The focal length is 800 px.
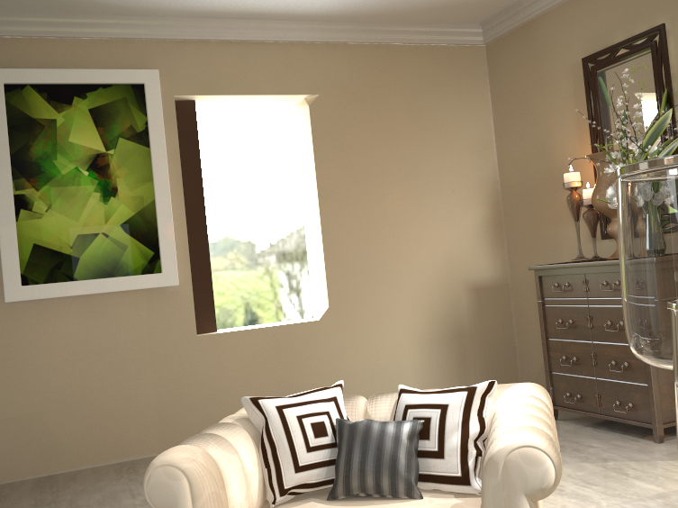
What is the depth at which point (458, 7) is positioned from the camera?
15.6 ft

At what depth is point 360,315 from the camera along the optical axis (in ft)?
15.7

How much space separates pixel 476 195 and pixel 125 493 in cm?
280

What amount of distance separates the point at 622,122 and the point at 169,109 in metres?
2.39

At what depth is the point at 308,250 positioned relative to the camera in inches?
195

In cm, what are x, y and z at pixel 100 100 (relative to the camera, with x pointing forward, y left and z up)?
(425, 126, 81)

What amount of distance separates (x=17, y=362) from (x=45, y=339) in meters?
0.17

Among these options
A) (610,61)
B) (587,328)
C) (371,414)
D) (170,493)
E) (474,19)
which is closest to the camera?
(170,493)

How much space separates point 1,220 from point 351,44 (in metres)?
2.24

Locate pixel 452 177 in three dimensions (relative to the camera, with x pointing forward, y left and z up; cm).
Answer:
(506, -72, 49)

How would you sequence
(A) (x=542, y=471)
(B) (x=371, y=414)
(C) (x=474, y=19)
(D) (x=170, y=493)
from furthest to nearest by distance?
(C) (x=474, y=19)
(B) (x=371, y=414)
(D) (x=170, y=493)
(A) (x=542, y=471)

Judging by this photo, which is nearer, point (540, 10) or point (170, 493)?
point (170, 493)

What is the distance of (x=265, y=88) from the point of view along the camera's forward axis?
4636mm

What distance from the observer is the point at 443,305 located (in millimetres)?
4990

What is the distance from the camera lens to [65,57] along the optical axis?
13.9 feet

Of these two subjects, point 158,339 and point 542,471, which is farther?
point 158,339

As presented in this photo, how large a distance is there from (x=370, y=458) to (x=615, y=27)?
310 cm

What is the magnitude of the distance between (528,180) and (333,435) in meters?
3.31

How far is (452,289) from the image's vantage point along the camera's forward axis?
5018 millimetres

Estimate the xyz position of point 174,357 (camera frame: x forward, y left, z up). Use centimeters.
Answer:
(436, 89, -56)

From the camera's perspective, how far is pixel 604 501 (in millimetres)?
2749

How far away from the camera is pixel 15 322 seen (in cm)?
408

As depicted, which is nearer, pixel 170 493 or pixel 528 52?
pixel 170 493
